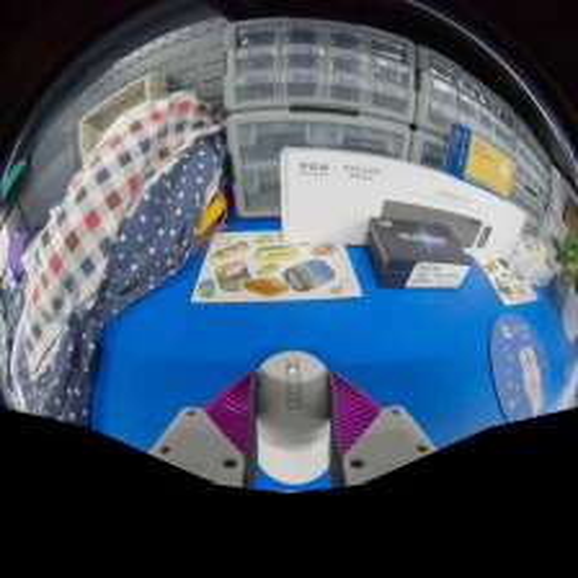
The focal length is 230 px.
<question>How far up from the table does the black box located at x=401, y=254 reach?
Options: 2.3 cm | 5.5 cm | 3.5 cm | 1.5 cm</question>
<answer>5.5 cm</answer>
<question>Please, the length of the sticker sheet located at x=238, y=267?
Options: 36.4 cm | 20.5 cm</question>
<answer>20.5 cm</answer>
